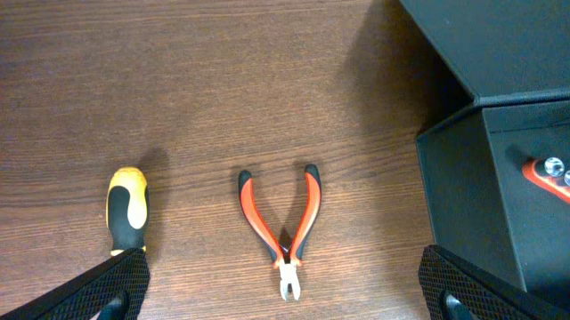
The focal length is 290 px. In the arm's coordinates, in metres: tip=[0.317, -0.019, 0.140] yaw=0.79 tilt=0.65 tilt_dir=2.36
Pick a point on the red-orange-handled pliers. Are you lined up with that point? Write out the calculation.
Red-orange-handled pliers: pixel (278, 252)
Spot straight below the gripper: (283, 235)
Offset right in the image ≈ -0.004 m
Offset up in the image ≈ -0.012 m
Image right, in the arm's axes = (cos(yaw), sin(yaw)) = (cos(0.79), sin(0.79)) = (0.704, 0.710)
Image up, in the arm's axes = (-sin(yaw), cos(yaw)) = (-0.710, 0.704)
Move = offset right × image right + offset up × image up = -0.004 × (0.704, 0.710) + (-0.012) × (-0.710, 0.704) = (0.006, -0.011) m
New position = tip + move = (0.317, -0.019) + (0.006, -0.011) = (0.323, -0.030) m
Length of the move = √(0.006² + (-0.011)²) = 0.013 m
Lined up (within 0.02 m)? 0.013 < 0.02, so yes
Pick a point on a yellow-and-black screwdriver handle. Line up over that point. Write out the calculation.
Yellow-and-black screwdriver handle: pixel (127, 195)
Spot straight below the gripper: (283, 235)
Offset right in the image ≈ -0.117 m
Offset up in the image ≈ 0.030 m
Image right, in the arm's axes = (cos(yaw), sin(yaw)) = (cos(0.79), sin(0.79)) = (0.704, 0.710)
Image up, in the arm's axes = (-sin(yaw), cos(yaw)) = (-0.710, 0.704)
Move = offset right × image right + offset up × image up = -0.117 × (0.704, 0.710) + 0.030 × (-0.710, 0.704) = (-0.104, -0.062) m
New position = tip + move = (0.317, -0.019) + (-0.104, -0.062) = (0.213, -0.081) m
Length of the move = √((-0.104)² + (-0.062)²) = 0.121 m
Lined up before moving (within 0.02 m)? 0.121 ≥ 0.02, so no
